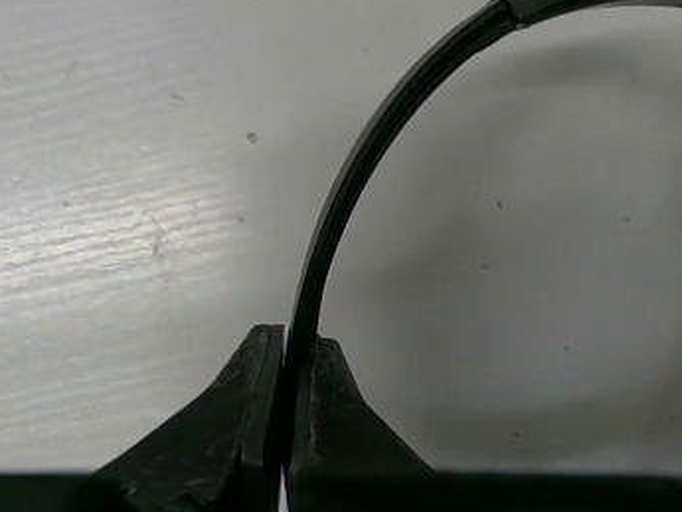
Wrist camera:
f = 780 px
Depth estimate for point (441, 364), please. Measure in mm.
=> 224
Is point (232, 463) at a shallower depth than point (38, 360)? (Y/N)
=> Y.
Is point (155, 167) more remote from the camera than point (414, 479)? (Y/N)
=> Y.
For my depth test, please say which of point (313, 402) and point (109, 151) is the farther object.
=> point (109, 151)
